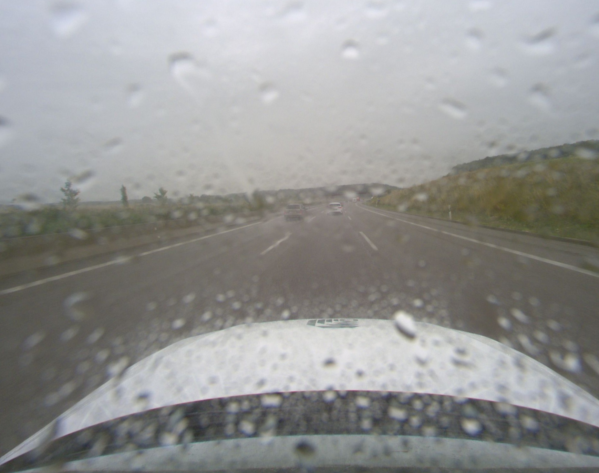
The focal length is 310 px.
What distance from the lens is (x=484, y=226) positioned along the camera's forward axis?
1708 cm

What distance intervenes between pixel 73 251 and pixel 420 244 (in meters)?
10.5

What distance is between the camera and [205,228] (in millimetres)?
17562

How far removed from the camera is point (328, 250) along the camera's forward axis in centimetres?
993

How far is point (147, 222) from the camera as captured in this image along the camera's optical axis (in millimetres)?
13079

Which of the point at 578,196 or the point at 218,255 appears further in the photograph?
the point at 578,196

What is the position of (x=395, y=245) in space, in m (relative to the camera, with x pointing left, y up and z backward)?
(-3.37, -0.29, -10.71)

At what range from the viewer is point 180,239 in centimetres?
1370

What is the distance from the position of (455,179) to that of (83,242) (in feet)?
137

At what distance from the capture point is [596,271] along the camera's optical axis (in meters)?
5.93

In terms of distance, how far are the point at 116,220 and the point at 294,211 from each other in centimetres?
1382

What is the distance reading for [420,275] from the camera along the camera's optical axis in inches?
246

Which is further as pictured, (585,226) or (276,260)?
(585,226)

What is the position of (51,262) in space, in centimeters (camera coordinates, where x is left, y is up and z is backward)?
(611, -59, -855)

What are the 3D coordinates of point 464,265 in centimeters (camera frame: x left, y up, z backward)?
(-381, -66, -701)

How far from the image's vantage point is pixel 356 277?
6.44m

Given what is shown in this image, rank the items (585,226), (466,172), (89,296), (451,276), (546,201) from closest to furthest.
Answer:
(89,296), (451,276), (585,226), (546,201), (466,172)

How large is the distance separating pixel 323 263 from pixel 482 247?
17.9 feet

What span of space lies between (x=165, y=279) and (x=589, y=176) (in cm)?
2099

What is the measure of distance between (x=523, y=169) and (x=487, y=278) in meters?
25.3

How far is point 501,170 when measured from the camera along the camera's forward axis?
26.7 metres

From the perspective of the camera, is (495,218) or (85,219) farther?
(495,218)

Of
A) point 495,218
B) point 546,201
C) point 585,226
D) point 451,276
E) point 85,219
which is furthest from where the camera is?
point 495,218
